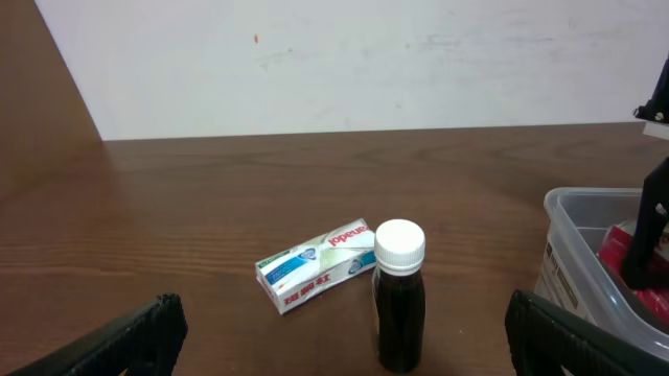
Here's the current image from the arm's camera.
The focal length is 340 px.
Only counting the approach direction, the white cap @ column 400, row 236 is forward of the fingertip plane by 0.094 metres.
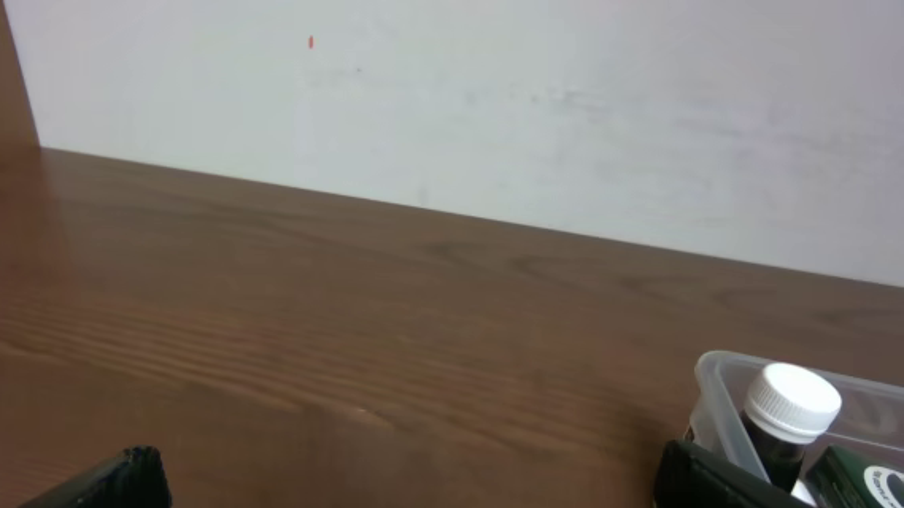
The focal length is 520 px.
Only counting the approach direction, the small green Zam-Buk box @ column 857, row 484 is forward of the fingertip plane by 0.102 metres.
